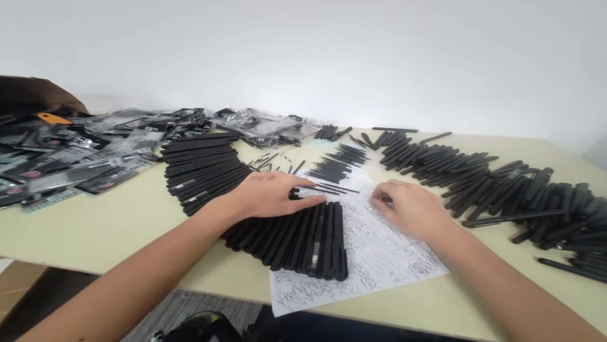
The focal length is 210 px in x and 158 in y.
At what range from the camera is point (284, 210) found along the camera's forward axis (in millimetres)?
294

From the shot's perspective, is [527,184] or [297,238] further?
[527,184]

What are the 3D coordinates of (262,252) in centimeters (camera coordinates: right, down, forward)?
(-5.0, 13.3, 27.5)

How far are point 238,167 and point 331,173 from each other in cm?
19.5

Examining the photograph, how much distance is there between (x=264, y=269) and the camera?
272 millimetres

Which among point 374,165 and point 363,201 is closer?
point 363,201

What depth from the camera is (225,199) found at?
29.0 cm

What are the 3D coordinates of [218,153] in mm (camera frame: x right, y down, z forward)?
(-197, -56, 509)

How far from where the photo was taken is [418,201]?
0.270 m

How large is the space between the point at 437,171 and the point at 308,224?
1.009ft

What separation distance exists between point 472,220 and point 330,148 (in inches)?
13.59

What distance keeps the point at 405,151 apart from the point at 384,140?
8.8 centimetres

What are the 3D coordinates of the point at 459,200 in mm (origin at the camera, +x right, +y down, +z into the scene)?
(266, 67, 344)

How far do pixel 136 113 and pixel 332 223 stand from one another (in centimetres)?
77.2

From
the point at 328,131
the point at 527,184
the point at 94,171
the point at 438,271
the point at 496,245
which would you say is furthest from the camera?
the point at 328,131

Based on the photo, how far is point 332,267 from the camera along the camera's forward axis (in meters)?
0.244

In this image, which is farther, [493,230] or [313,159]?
[313,159]

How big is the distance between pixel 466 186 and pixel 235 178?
0.435 metres

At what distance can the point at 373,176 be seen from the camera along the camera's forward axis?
1.412ft

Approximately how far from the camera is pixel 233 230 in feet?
1.033

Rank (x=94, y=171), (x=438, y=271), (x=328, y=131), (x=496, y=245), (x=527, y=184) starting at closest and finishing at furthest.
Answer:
(x=438, y=271) < (x=496, y=245) < (x=527, y=184) < (x=94, y=171) < (x=328, y=131)

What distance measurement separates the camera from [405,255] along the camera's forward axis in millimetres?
277

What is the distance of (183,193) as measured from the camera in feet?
1.269
